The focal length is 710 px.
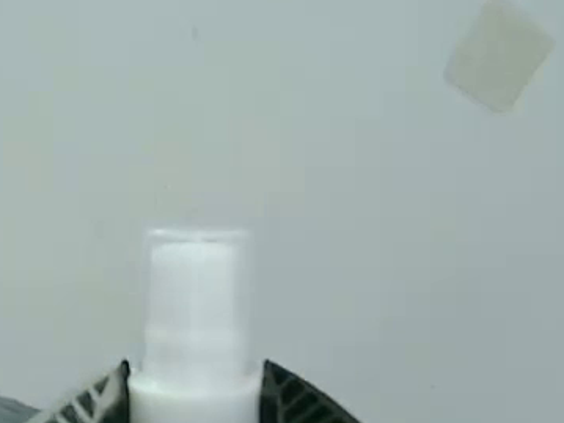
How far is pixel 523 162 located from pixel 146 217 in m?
0.276

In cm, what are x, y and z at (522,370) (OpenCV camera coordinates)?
(19.4, 12.9, 58.3)

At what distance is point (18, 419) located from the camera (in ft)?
1.669

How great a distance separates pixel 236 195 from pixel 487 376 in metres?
0.257

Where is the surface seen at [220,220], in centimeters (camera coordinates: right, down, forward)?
(-4.4, 0.7, 51.1)

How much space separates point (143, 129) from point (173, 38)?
63mm

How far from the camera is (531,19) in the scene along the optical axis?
50.5 cm

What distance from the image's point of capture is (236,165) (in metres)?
0.502

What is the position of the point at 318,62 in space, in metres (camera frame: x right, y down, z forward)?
(0.024, -0.100, 0.491)

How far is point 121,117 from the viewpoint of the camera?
48.0 centimetres

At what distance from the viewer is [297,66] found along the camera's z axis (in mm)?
489

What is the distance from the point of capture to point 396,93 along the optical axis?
1.659 feet

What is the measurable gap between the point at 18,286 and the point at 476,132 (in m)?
0.349

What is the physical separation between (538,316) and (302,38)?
0.937 ft

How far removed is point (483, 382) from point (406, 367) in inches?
2.62

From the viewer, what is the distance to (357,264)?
538 millimetres

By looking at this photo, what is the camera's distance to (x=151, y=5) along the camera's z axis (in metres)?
0.464

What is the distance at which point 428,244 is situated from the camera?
21.31 inches
